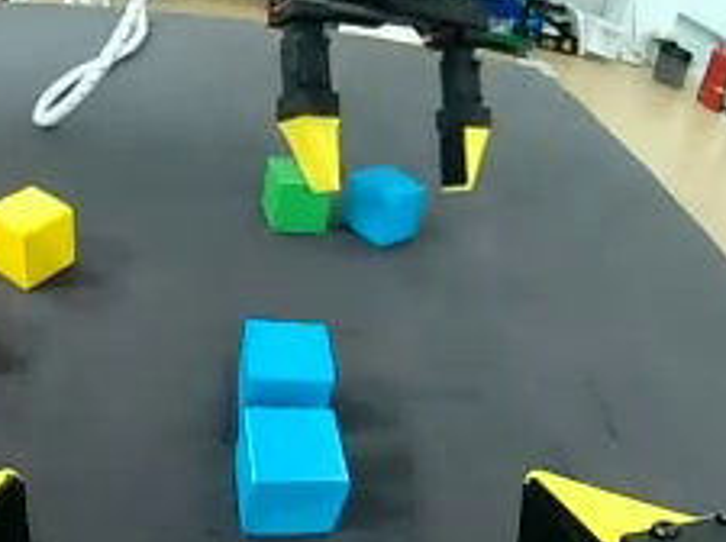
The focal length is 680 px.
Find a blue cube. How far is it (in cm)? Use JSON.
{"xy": [288, 446], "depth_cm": 20.0}
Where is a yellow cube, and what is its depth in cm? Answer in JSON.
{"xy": [30, 227], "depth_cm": 27.4}
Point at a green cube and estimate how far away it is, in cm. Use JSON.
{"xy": [295, 211], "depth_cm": 35.4}
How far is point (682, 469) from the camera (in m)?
0.25
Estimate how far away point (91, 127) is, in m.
0.43
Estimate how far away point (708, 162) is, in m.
2.90
